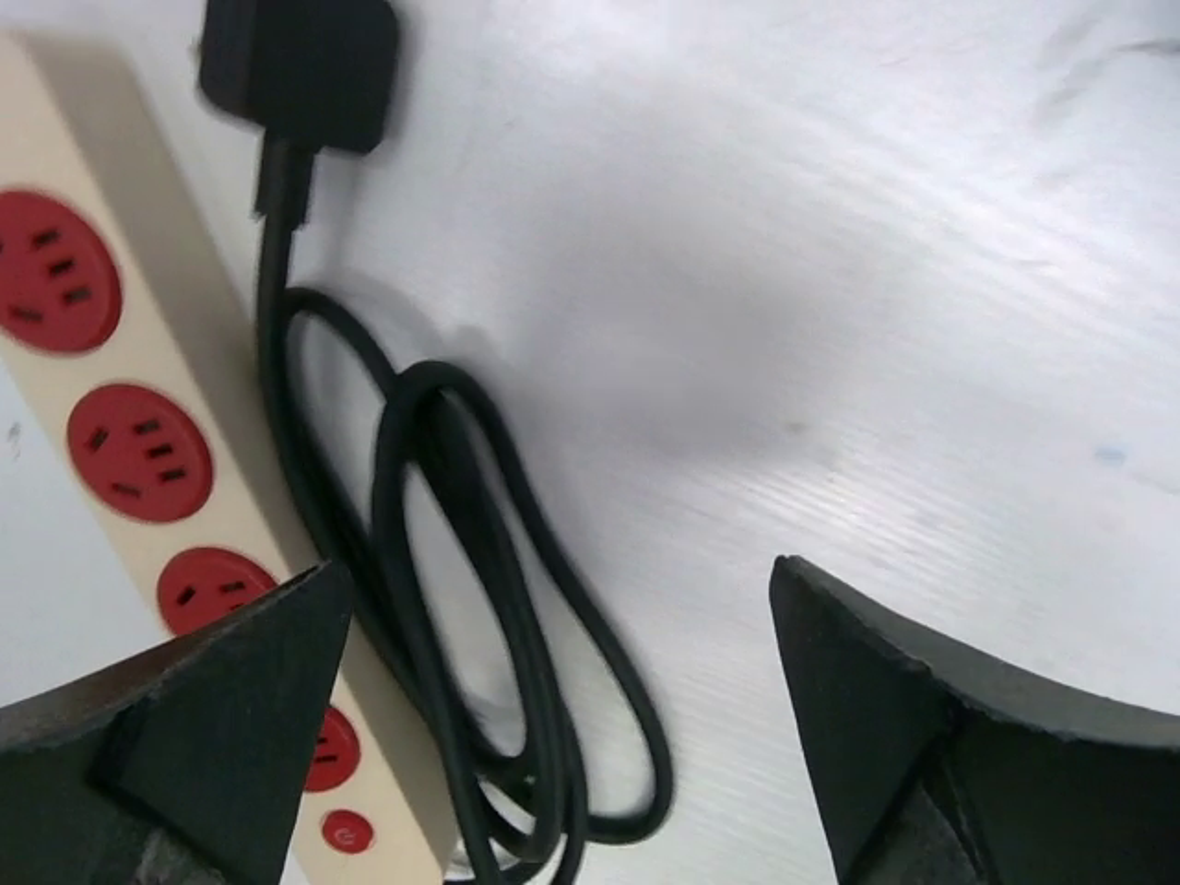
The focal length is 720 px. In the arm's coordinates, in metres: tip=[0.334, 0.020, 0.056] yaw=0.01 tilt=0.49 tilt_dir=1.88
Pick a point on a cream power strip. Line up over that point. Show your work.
Cream power strip: pixel (111, 369)
Going straight down, the gripper lands at: (597, 472)
Offset right in the image ≈ -0.110 m
Offset up in the image ≈ 0.032 m
Image right, in the arm's axes = (cos(yaw), sin(yaw)) = (cos(0.01), sin(0.01)) = (1.000, 0.010)
Image up, in the arm's axes = (-sin(yaw), cos(yaw)) = (-0.010, 1.000)
Move = offset right × image right + offset up × image up = -0.110 × (1.000, 0.010) + 0.032 × (-0.010, 1.000) = (-0.110, 0.031) m
New position = tip + move = (0.334, 0.020) + (-0.110, 0.031) = (0.224, 0.051) m
Length of the move = √((-0.110)² + 0.031²) = 0.114 m
Lined up to begin with (within 0.02 m)? 0.114 ≥ 0.02, so no
